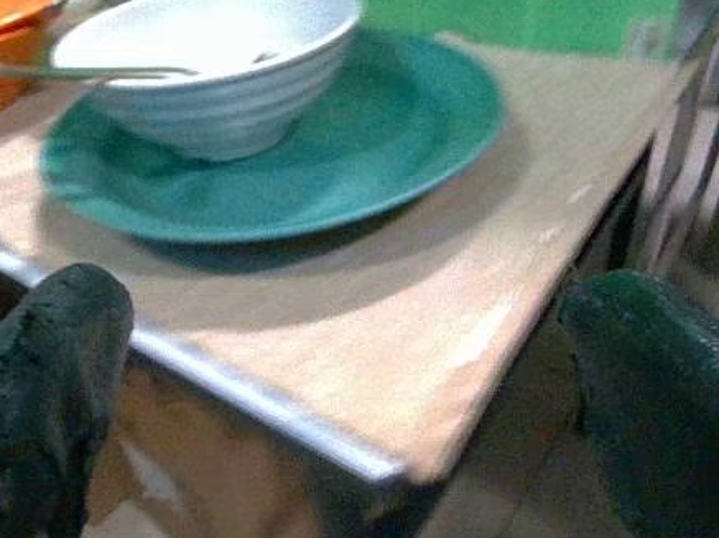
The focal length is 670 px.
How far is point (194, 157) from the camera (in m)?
0.35
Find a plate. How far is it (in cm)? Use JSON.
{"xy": [320, 140], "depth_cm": 34.7}
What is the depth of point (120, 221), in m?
0.27
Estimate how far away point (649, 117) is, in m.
0.34
